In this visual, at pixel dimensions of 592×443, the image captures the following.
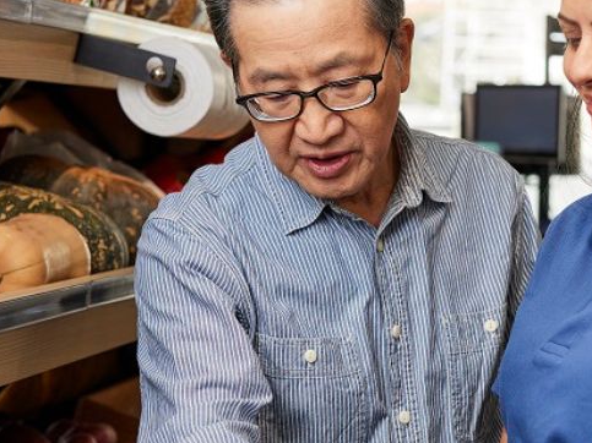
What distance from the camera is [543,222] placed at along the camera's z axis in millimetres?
4753

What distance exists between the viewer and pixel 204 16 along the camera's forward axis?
320 centimetres

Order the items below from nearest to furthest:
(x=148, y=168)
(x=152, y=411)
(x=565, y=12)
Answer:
(x=565, y=12), (x=152, y=411), (x=148, y=168)

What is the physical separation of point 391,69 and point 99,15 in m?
0.93

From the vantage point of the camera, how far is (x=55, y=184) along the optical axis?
273cm

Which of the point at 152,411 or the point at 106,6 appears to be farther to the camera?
the point at 106,6

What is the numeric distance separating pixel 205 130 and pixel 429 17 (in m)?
4.82

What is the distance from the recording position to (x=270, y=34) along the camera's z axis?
5.25 feet

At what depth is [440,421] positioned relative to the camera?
1766mm

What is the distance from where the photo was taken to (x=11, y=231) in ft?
7.61

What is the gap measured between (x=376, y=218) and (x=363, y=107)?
9.2 inches

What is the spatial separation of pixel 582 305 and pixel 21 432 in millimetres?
1720

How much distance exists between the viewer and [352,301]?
1746 mm

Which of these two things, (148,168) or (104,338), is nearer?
(104,338)

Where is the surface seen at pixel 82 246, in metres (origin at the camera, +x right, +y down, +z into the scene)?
(-0.39, 0.05, 2.43)

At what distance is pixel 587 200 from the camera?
5.31 feet

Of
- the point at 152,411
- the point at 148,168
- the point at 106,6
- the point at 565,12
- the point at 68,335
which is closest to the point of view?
the point at 565,12

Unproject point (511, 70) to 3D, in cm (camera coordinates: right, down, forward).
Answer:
(115, -81, 704)

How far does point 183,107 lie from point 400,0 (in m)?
0.78

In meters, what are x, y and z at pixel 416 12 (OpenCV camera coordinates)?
(0.65, -1.13, 7.15)

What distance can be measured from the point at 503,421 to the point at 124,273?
0.90 m

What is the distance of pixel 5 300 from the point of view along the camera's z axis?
78.2 inches
